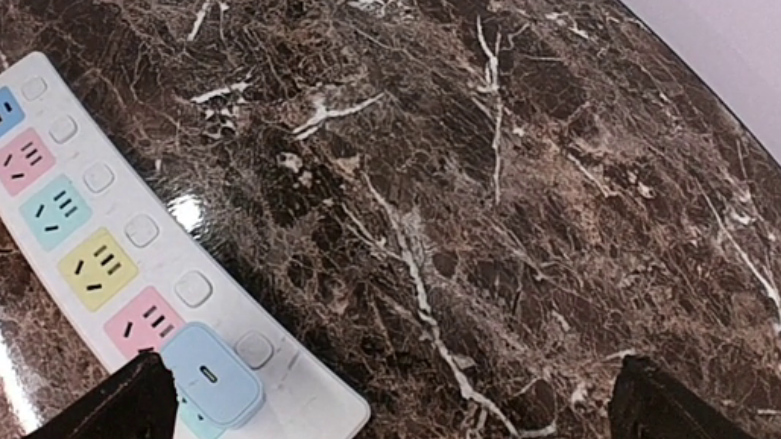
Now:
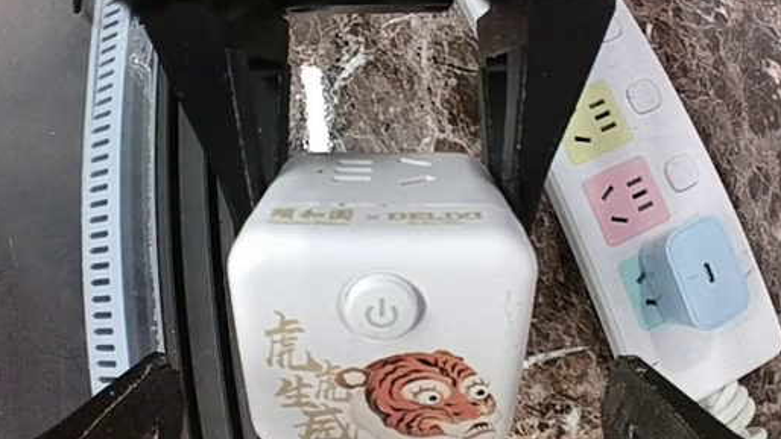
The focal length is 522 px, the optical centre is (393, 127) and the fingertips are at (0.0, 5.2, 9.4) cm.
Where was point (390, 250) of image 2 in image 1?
out of view
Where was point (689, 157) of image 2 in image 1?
[196, 272]
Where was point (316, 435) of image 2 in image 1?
out of view
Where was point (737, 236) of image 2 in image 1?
[269, 328]
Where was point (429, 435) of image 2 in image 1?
out of view
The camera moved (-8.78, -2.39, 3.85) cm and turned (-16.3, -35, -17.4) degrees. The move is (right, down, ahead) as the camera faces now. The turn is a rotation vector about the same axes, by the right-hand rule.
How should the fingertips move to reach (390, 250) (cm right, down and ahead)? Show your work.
Same point in image 1: out of view, so can't triangulate
Depth by eye ≈ 8.7 cm
Right of the camera = (x - centre x) * depth / focal length = (390 - 393) * 8.7 / 522 = 0.0 cm
Down from the camera = (y - centre y) * depth / focal length = (250 - 127) * 8.7 / 522 = 2.0 cm
Offset = (right, down, depth) - fingertips = (0.0, 2.0, 8.7) - (0.0, 5.2, 9.4) = (0.0, -3.2, -0.7) cm
Between the fingers? no
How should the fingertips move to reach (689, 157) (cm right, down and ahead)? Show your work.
Same point in image 1: (196, 272)
Lens distortion: too large to triangulate
Depth by eye ≈ 21.9 cm
Right of the camera ≈ 14.0 cm
Down from the camera ≈ 1.4 cm
Offset = (right, down, depth) - fingertips = (14.0, 1.4, 21.9) - (0.0, 5.2, 9.4) = (14.0, -3.8, 12.5) cm
Between the fingers? no
